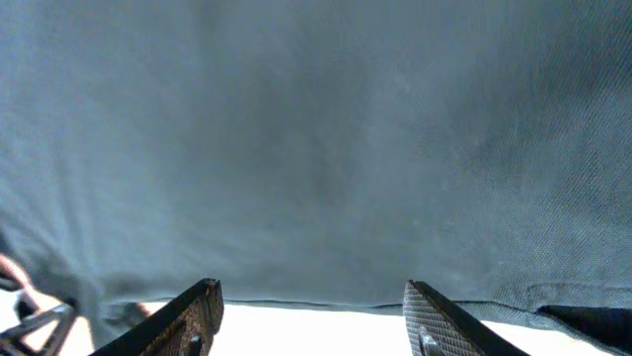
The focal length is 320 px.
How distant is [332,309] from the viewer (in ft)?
0.651

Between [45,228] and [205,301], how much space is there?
1.121ft

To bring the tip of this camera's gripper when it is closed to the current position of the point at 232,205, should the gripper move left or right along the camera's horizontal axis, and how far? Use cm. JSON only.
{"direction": "left", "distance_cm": 4.7}

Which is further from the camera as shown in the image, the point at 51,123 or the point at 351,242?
the point at 51,123

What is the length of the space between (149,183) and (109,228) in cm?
9.2

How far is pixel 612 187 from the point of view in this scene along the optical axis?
0.349 ft

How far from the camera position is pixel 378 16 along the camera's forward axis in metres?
0.110

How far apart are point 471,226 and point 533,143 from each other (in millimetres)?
41

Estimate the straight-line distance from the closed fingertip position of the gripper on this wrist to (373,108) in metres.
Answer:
0.074

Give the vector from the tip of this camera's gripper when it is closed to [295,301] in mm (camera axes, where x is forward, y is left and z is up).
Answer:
(115, 11, -46)

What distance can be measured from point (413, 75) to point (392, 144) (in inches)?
1.12

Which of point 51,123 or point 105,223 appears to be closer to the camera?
point 51,123

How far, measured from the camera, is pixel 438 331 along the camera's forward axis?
7.3cm

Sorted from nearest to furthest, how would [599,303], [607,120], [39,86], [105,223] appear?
[607,120] → [599,303] → [39,86] → [105,223]

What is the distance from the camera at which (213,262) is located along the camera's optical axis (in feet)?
0.742

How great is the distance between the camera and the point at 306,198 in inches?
6.43

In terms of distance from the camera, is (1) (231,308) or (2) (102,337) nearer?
(1) (231,308)

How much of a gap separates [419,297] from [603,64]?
0.283 feet

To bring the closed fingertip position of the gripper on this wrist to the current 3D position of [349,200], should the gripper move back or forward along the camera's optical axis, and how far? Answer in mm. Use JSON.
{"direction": "forward", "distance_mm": 58}

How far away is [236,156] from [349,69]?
0.077 meters

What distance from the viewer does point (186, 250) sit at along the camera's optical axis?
23.3 centimetres

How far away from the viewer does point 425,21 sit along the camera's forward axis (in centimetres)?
10.5

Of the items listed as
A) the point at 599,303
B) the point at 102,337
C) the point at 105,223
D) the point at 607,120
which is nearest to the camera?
the point at 607,120

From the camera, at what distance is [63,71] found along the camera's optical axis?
0.632ft

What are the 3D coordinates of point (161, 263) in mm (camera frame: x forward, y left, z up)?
(258, 122, -70)

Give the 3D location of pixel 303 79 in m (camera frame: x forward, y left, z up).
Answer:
(0.133, 0.004, 0.040)

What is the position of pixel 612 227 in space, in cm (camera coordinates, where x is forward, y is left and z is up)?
(11.2, -10.6, -1.8)
